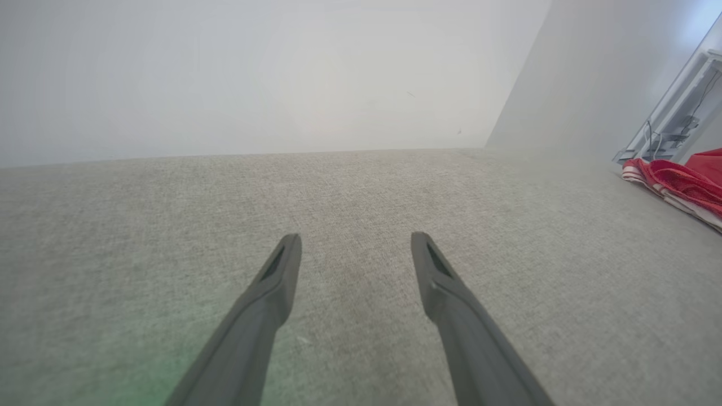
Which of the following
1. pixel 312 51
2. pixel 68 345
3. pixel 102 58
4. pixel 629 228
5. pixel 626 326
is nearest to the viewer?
pixel 68 345

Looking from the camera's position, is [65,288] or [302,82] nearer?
[65,288]

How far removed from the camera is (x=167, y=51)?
0.29 m

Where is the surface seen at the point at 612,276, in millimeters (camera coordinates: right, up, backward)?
(155, -50, -163)

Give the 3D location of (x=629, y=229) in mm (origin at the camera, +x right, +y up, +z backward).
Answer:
(216, -28, -213)

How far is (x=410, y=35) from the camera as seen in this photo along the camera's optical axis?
0.41 m

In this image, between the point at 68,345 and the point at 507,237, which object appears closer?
the point at 68,345

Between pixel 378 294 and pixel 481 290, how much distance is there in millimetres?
55

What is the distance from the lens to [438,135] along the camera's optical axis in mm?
558

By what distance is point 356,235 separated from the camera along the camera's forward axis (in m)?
0.16

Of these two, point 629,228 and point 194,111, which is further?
point 194,111

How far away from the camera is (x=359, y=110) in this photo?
0.45 meters

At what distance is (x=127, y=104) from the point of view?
0.31m

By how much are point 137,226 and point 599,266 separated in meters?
0.27

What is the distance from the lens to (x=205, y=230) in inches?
5.80

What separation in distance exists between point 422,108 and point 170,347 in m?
0.49

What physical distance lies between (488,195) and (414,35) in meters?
0.30

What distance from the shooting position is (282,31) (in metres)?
0.33

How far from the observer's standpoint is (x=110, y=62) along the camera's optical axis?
0.28m

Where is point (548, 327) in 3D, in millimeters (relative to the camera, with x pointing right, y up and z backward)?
(90, -63, -129)

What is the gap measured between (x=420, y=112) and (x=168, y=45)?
380mm

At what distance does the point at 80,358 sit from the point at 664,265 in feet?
1.06

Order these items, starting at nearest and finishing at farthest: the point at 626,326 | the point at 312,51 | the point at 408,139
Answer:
the point at 626,326, the point at 312,51, the point at 408,139
